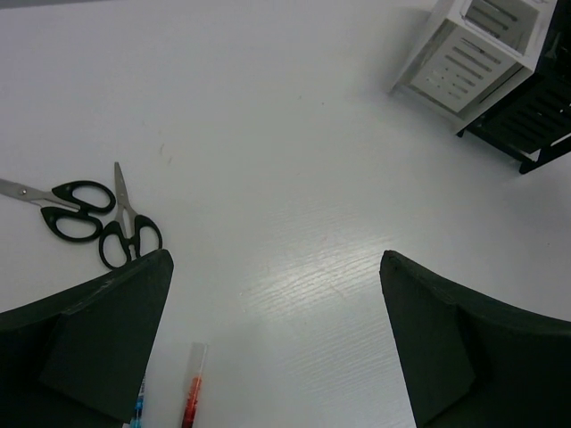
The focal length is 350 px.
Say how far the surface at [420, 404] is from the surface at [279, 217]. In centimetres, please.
29.1 centimetres
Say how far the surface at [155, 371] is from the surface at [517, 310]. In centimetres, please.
31.7 centimetres
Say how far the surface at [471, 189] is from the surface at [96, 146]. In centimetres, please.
45.0 centimetres
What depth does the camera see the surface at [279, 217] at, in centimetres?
38.7 centimetres
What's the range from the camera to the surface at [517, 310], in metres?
0.083 metres
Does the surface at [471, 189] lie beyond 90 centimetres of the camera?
no
